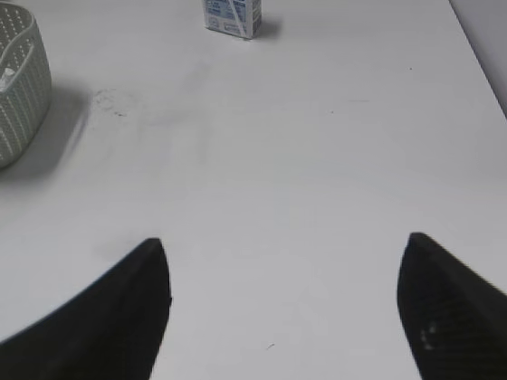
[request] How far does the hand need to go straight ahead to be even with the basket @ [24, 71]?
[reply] 0.313 m
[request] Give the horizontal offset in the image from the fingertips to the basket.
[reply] Left 0.230 m
